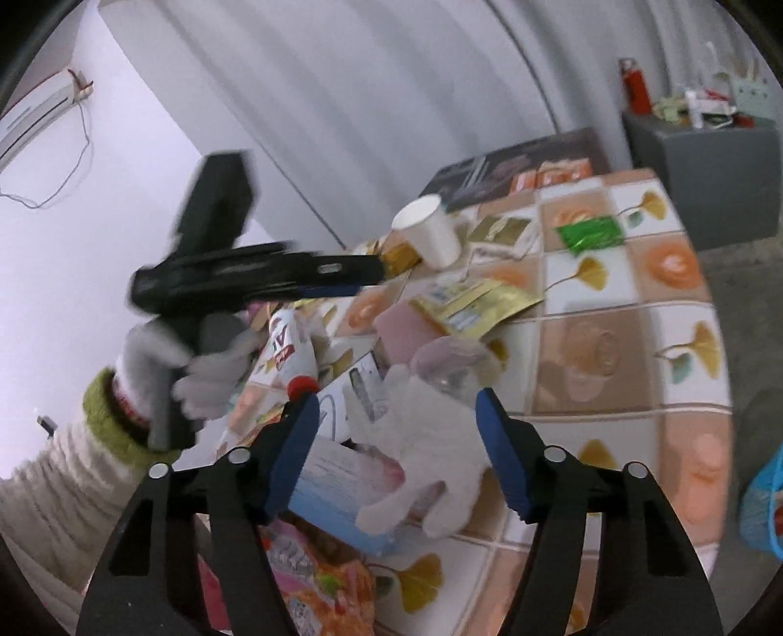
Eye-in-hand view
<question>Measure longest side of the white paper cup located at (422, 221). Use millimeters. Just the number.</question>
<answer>102</answer>
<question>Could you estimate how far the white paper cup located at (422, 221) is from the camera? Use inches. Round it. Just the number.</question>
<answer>14</answer>
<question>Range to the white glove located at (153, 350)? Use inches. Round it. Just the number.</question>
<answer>5</answer>
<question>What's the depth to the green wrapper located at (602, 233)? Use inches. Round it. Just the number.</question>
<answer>10</answer>
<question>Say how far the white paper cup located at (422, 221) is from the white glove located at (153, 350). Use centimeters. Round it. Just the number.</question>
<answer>31</answer>
